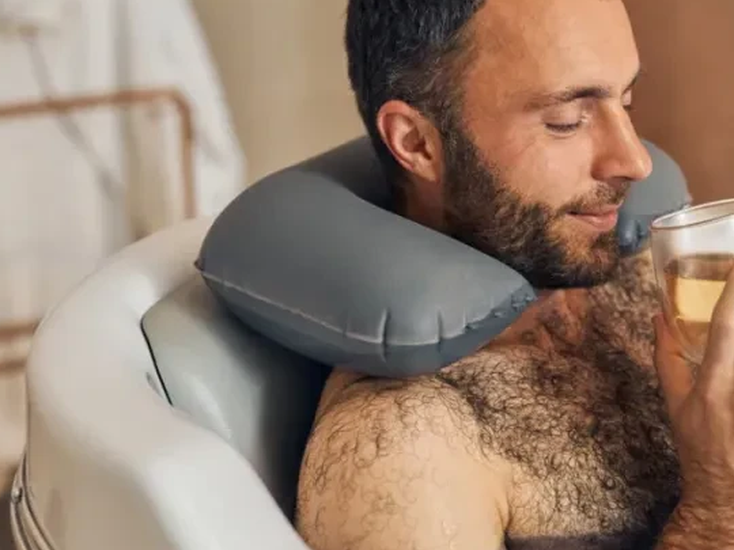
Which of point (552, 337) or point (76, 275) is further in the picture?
point (76, 275)

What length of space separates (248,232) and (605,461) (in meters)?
0.39

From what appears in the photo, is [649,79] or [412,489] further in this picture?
[649,79]

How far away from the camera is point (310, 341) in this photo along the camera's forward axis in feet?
3.61

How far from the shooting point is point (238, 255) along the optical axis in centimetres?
116

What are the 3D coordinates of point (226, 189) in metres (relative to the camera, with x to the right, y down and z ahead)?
(-0.22, -0.13, 1.94)

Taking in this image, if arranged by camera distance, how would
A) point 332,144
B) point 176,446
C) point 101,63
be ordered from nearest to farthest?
point 176,446 → point 101,63 → point 332,144

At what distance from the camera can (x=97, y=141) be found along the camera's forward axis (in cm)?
183

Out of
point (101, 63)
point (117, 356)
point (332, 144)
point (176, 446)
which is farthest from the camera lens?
point (332, 144)

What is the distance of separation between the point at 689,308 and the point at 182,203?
1013mm

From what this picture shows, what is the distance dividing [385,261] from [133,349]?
0.82ft

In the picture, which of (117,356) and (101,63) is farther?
(101,63)

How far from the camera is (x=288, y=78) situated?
2.19 metres

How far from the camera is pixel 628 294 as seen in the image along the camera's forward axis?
4.40 ft

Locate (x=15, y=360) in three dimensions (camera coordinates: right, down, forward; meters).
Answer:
(-0.53, 0.13, 1.86)

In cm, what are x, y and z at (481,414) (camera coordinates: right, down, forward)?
(10, 12, 111)

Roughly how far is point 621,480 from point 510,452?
0.12m

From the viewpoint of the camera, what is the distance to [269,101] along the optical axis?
2.20 meters

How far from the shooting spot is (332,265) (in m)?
1.10

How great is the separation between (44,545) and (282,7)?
4.41 feet

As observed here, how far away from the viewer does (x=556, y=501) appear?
42.7 inches

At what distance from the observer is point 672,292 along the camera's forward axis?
1.02 m

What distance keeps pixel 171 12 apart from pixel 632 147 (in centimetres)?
92
